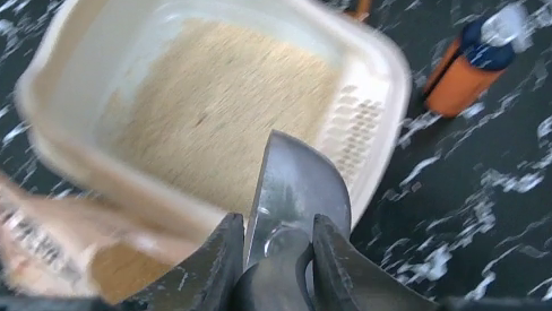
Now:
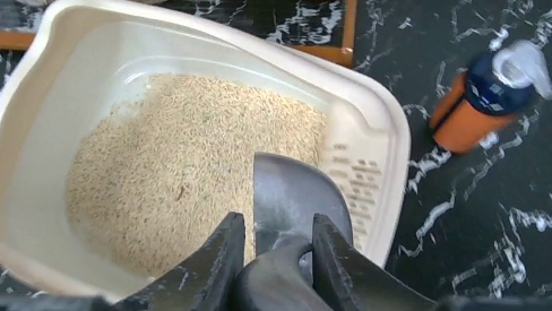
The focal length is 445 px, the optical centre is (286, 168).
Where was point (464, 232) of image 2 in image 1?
[443, 185]
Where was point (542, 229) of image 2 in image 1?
[507, 190]
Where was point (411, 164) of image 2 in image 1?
[404, 124]
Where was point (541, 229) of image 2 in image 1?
[506, 190]
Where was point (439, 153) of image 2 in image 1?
[429, 116]
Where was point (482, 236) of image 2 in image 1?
[458, 191]
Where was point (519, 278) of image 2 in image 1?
[483, 229]
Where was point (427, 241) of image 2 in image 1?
[408, 190]
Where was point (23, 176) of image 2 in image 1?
[65, 83]
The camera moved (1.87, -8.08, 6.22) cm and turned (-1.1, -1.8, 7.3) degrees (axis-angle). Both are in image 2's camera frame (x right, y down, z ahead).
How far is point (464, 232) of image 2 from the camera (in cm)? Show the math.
Match in image 1: (443, 185)
Lens distortion: small
Corrected for the turn = (443, 185) rotated by (1.1, 1.8, -7.3) degrees = (459, 155)
Disparity in y = 155 - 232 = -77 px
Pixels from centre = 155 - 168 = -13 px
Depth = (focal length × move down - pixels from centre × move ahead) / disparity = (445 × (-8.08) - (-13) × 6.22) / (-77) = (-3595.6 - (-80.86)) / (-77) = -3514.74 / (-77) = 45.6 cm
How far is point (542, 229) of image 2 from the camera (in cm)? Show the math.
Match in image 1: (507, 190)
Lens distortion: small
Corrected for the turn = (507, 190) rotated by (1.1, 1.8, -7.3) degrees = (525, 152)
Disparity in y = 152 - 229 = -77 px
Pixels from centre = 152 - 168 = -16 px
Depth = (focal length × move down - pixels from centre × move ahead) / disparity = (445 × (-8.08) - (-16) × 6.22) / (-77) = (-3595.6 - (-99.52)) / (-77) = -3496.08 / (-77) = 45.4 cm
